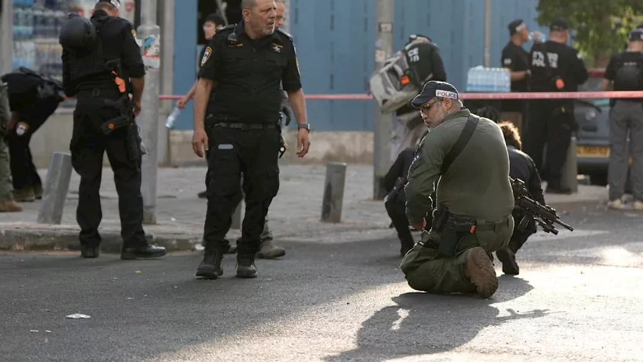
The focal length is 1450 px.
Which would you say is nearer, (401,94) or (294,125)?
(401,94)

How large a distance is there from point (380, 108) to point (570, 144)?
145 inches

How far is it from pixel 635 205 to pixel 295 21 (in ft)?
21.8

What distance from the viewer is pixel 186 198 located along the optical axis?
575 inches

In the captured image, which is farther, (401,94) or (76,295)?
(401,94)

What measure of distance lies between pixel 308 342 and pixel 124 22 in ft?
13.3

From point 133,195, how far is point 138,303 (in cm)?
250

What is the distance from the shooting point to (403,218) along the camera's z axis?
33.3 feet

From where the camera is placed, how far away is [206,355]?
5.91 m

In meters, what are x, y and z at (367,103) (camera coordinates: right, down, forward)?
(0.68, -1.13, 21.32)

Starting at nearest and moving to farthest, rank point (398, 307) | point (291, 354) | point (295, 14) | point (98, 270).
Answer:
point (291, 354)
point (398, 307)
point (98, 270)
point (295, 14)

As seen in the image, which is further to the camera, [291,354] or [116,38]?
[116,38]

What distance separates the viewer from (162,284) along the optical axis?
8.36 metres

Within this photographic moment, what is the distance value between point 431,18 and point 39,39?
23.7 feet

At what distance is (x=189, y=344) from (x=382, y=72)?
6868 millimetres

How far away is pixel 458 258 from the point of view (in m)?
8.10

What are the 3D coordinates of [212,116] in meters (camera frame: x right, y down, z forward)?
(-0.66, -0.39, 8.82)

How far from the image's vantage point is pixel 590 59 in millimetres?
30371

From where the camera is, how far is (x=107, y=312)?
7.10m

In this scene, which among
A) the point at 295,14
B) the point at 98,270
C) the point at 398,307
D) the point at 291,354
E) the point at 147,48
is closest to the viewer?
the point at 291,354

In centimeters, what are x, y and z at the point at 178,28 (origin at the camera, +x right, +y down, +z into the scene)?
(-184, -195, 1861)

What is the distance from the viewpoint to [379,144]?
14.6m

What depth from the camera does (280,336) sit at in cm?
644
